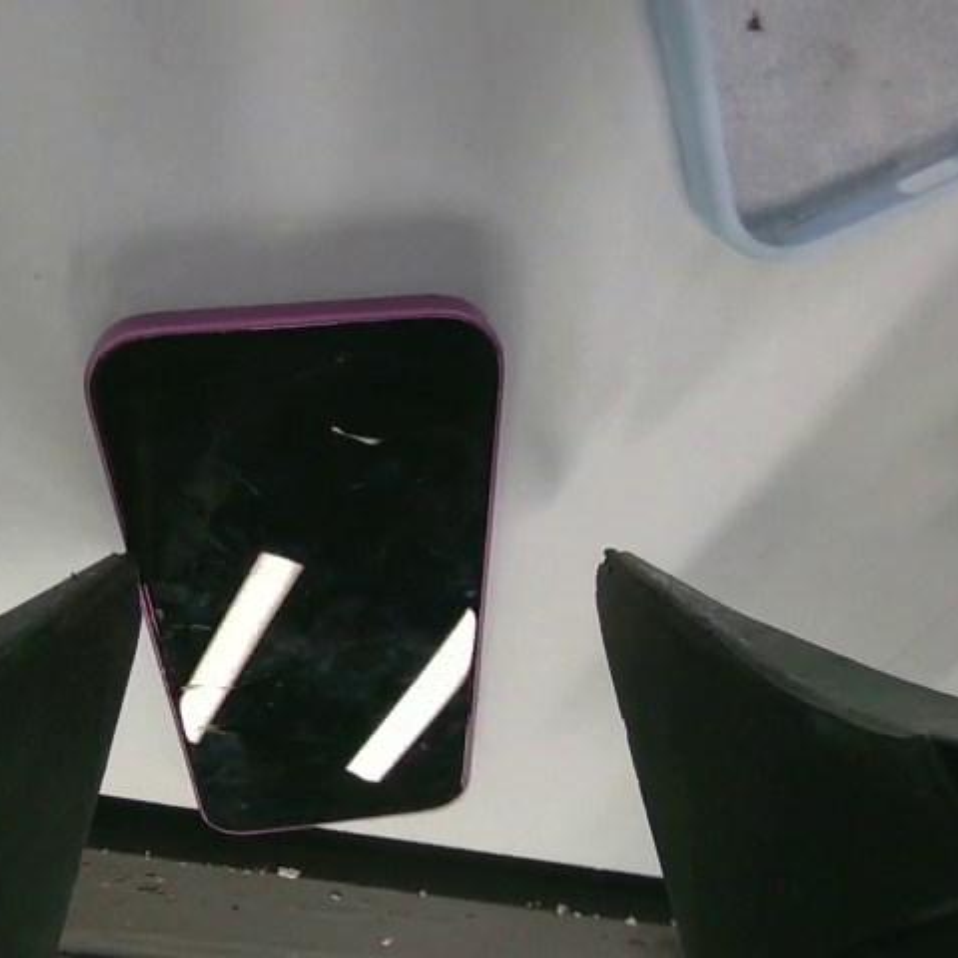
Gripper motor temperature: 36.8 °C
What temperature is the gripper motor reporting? The gripper motor is reporting 36.8 °C.
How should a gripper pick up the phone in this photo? Grip it gently by its two long side edges, without pressing on the glass screen.
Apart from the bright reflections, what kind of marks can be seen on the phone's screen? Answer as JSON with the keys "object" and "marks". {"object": "phone screen", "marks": "scratches and smudges"}
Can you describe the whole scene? A phone with a glossy black screen and a purple edge lies face up on a white surface, between two dark gripper fingers. Part of a light blue case with a greyish lining shows in the top right corner. Along the bottom, beyond the edge of the white surface, is a dark strip dotted with small pale specks.
How far does the hand have to reach forward to get level with the phone case at (849, 110)? Answer in millimeters. Return JSON. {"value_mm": 45}
